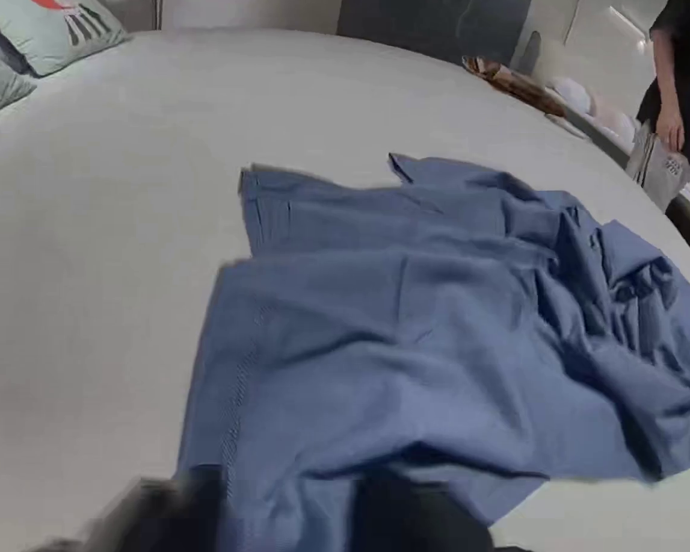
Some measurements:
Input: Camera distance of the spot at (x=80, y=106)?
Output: about 12.9 in
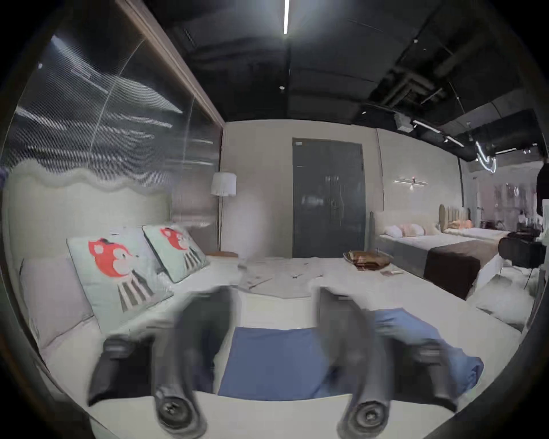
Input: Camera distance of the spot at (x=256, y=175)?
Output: about 114.6 in
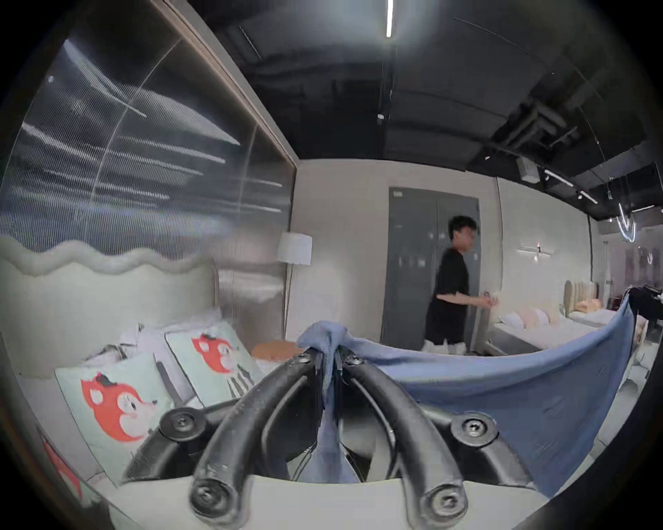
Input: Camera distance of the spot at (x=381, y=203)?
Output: about 102.1 in
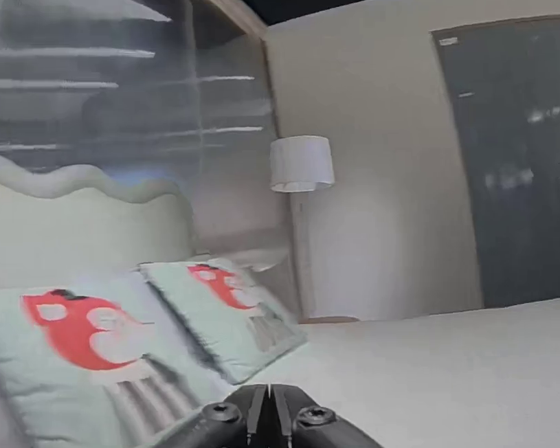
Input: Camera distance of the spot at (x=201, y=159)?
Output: about 77.8 in
